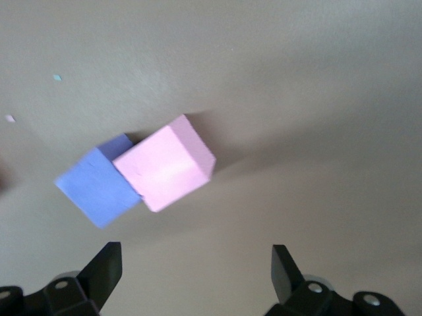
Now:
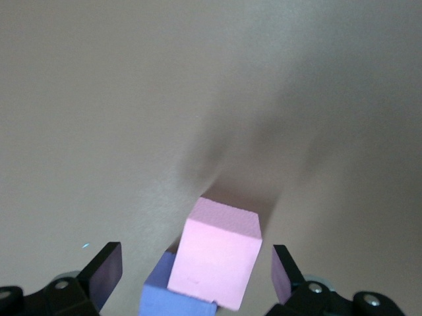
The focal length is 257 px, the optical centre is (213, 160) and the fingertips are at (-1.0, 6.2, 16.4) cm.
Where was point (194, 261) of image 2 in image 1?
[149, 159]
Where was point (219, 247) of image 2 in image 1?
[175, 163]
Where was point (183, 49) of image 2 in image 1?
out of view
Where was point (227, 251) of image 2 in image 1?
[178, 170]
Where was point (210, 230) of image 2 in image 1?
[178, 147]
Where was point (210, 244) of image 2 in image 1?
[170, 156]
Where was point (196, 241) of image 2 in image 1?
[161, 146]
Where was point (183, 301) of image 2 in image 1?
[119, 179]
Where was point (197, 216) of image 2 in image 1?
[175, 128]
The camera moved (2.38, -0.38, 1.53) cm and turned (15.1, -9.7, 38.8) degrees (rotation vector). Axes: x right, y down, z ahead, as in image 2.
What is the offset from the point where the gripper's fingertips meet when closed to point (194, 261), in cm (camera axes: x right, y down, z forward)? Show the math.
Match in image 1: (149, 159)
Lens distortion: small
With the camera's turn undone = (149, 159) rotated by (-15.1, 9.7, -38.8) degrees = (225, 250)
Shift in x = 225 - 194 = 31 px
Pixels from centre = 225 - 213 = 12 px
Depth = (focal length * move right - pixels from centre * move ahead) / shift = (257 * 2.38 - 12 * 1.53) / 31 = (611.66 - 18.36) / 31 = 593.3 / 31 = 19.1 cm
Right of the camera = (x - centre x) * depth / focal length = (194 - 213) * 19.1 / 257 = -1.4 cm
Down from the camera = (y - centre y) * depth / focal length = (261 - 160) * 19.1 / 257 = 7.5 cm
From the fingertips = (right, down, depth) - fingertips = (-1.4, 7.5, 19.1) - (-1.0, 6.2, 16.4) = (-0.4, 1.3, 2.7) cm
Between the fingers? no
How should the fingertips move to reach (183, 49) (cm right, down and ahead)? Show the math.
Match in image 1: out of view, so can't triangulate
Depth ~ 24.1 cm
Right of the camera = (x - centre x) * depth / focal length = (183 - 213) * 24.1 / 257 = -2.8 cm
Down from the camera = (y - centre y) * depth / focal length = (49 - 160) * 24.1 / 257 = -10.4 cm
From the fingertips = (right, down, depth) - fingertips = (-2.8, -10.4, 24.1) - (-1.0, 6.2, 16.4) = (-1.8, -16.6, 7.7) cm
Between the fingers? no
